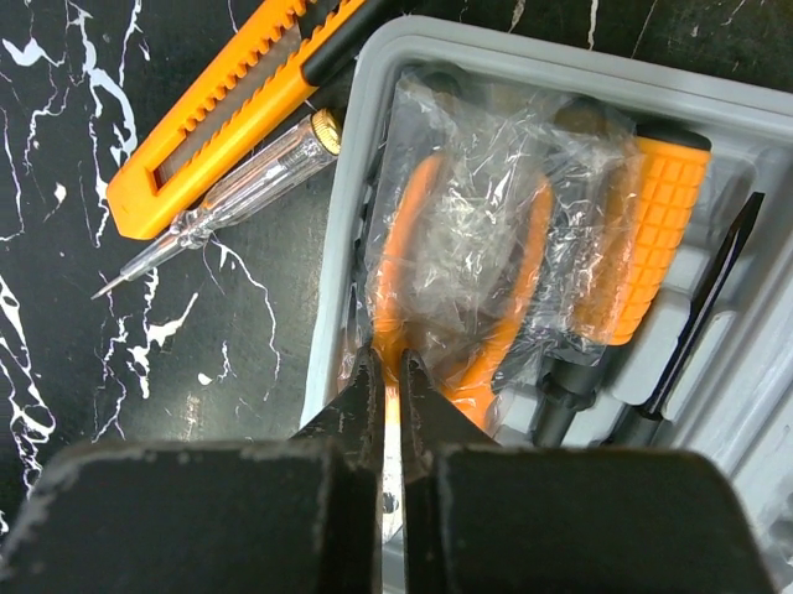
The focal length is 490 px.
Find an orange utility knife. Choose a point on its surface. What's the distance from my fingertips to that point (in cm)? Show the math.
Where the fingertips would meet: pixel (395, 365), depth ≈ 14.9 cm
Orange utility knife: pixel (268, 71), depth ≈ 13.4 cm
Forward = object depth − fingertip depth = 13.4 − 14.9 = -1.5 cm
Right of the fingertips ≈ -3.5 cm
Down from the fingertips ≈ -8.4 cm
Distance = √(forward² + right² + down²) = √((-1.5)² + (-3.5)² + (-8.4)²) = 9.2 cm
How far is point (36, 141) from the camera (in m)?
0.16
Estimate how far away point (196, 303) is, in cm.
16.8
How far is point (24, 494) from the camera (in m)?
0.25
